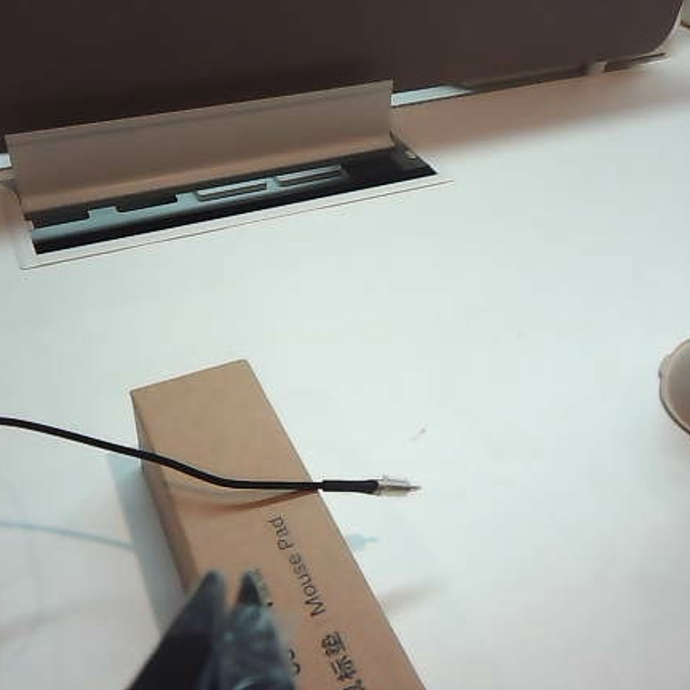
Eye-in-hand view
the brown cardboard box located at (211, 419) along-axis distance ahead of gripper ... 23.1 centimetres
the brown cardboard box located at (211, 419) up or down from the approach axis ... down
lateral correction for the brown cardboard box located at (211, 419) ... left
